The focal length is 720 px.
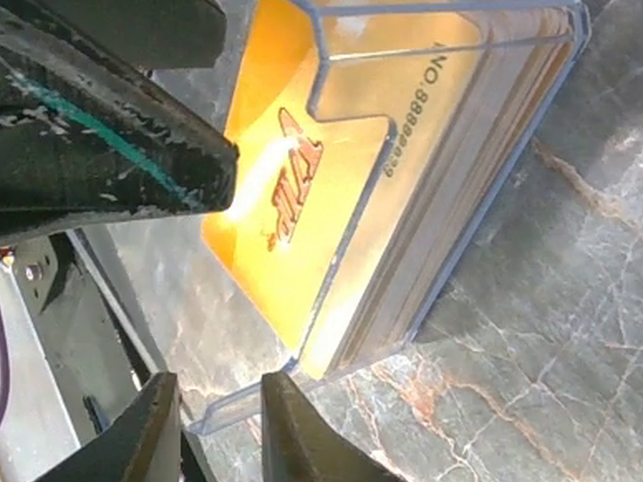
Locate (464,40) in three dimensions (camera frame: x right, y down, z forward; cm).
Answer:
(2.2, -3.1, 12.0)

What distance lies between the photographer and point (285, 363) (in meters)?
0.230

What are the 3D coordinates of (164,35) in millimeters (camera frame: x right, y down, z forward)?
(-34, -44, 154)

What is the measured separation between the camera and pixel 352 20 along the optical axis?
12.0cm

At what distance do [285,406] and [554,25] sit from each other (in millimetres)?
79

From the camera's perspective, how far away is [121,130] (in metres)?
0.110

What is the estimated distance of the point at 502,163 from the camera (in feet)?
0.484

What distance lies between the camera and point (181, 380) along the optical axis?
0.293 meters

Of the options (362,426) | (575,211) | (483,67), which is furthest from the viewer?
(362,426)

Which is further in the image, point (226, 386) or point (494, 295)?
point (226, 386)

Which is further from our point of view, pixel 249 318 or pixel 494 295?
pixel 249 318

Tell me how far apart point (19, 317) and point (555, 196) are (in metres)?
0.398

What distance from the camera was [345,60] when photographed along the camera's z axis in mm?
121

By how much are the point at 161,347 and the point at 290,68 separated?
18.5 cm

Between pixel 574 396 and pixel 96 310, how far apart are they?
10.13 inches

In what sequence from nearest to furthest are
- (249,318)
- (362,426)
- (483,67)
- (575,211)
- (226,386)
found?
(483,67)
(575,211)
(362,426)
(249,318)
(226,386)

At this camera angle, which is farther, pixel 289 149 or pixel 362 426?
pixel 362 426

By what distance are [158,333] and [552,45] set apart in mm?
217

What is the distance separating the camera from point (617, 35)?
0.132 meters

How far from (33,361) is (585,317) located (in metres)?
0.398

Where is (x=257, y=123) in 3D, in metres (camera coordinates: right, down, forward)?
(-0.014, -0.025, 0.159)

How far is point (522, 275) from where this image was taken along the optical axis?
15.5 cm

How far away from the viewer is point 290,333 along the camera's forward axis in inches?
6.46
